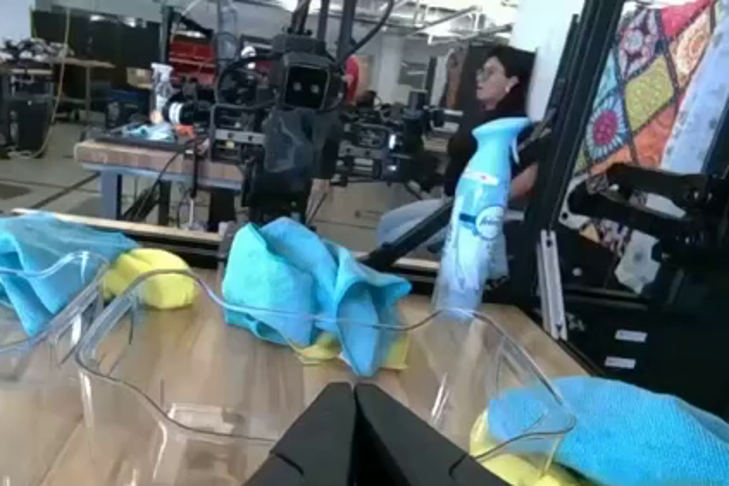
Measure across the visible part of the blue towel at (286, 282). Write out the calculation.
Real size ≈ 18.3 cm
Edges: (227, 260), (395, 323)
Size in pixels = sqrt((395 - 227)^2 + (323 - 260)^2) = 179 px
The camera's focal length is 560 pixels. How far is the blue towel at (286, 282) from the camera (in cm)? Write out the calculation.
Depth = focal length * real size / size in pixels = 560 * 18.3 / 179 = 57.3 cm
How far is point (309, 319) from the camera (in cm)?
55.1
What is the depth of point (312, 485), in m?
0.066
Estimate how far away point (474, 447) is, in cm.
40.8
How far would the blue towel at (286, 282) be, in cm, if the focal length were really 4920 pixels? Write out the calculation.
Depth = focal length * real size / size in pixels = 4920 * 18.3 / 179 = 503.0 cm
